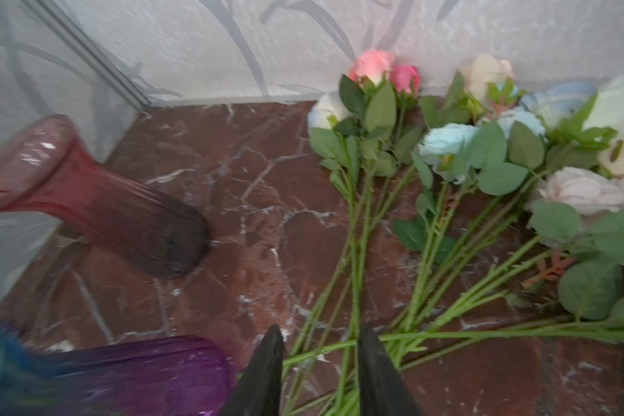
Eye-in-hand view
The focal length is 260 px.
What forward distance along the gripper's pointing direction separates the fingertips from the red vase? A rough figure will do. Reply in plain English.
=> Roughly 137 millimeters ahead of the tips.
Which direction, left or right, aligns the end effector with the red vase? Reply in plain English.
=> Left for the red vase.
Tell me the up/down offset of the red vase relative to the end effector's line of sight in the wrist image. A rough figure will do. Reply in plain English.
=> Just 1 millimeter up.
